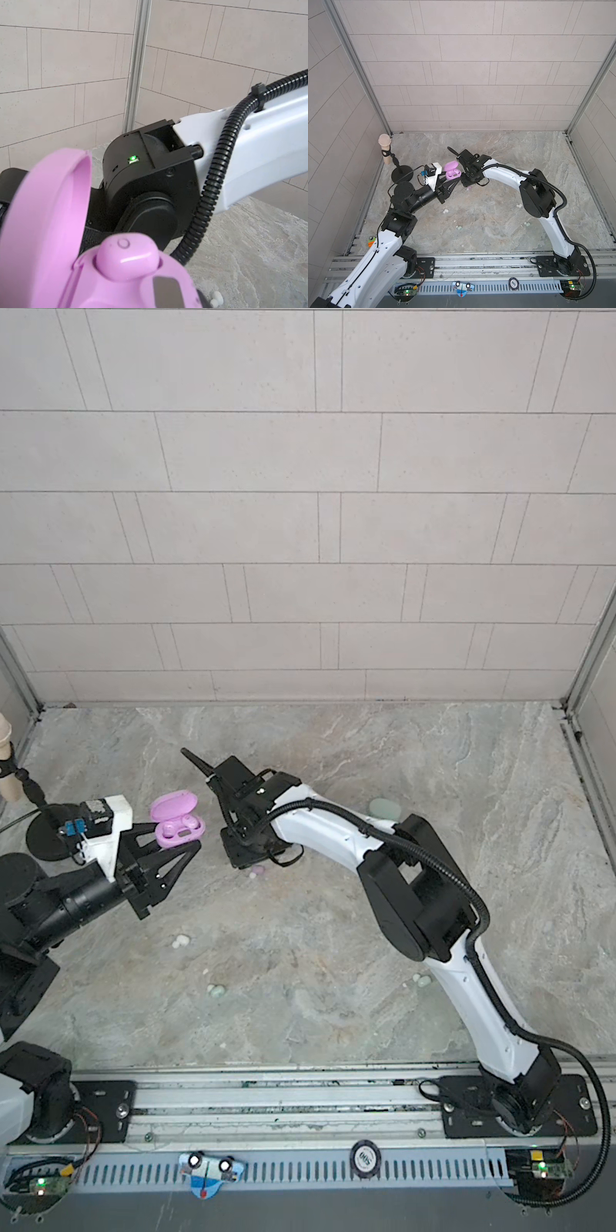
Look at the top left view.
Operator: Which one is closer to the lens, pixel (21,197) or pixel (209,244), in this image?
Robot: pixel (21,197)
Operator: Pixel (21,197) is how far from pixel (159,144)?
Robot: approx. 13.4cm
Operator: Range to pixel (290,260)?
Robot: approx. 56.9cm
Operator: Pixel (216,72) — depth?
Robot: approx. 78.1cm
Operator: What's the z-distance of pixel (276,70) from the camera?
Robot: approx. 70.0cm
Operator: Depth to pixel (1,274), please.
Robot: approx. 6.2cm
